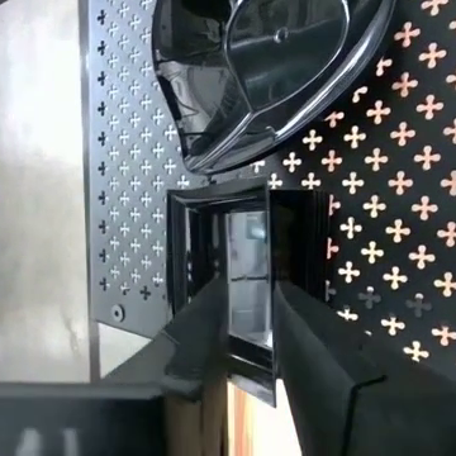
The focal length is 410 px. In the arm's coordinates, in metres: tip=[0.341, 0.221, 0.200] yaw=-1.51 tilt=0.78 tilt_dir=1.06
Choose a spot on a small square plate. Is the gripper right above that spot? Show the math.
Small square plate: pixel (242, 274)
Going straight down, the gripper lands at: (340, 287)
Gap right in the picture ≈ -0.028 m
Gap up in the picture ≈ 0.006 m
Picture right, in the arm's axes = (cos(yaw), sin(yaw)) = (cos(-1.51), sin(-1.51)) = (0.061, -0.998)
Picture up, in the arm's axes = (-sin(yaw), cos(yaw)) = (0.998, 0.061)
Move = gap right × picture right + gap up × picture up = -0.028 × (0.061, -0.998) + 0.006 × (0.998, 0.061) = (0.004, 0.028) m
Goal = tip + move = (0.341, 0.221) + (0.004, 0.028) = (0.345, 0.249) m
Distance to move = √(0.004² + 0.028²) = 0.028 m
Lined up (within 0.02 m)? 0.028 ≥ 0.02, so no
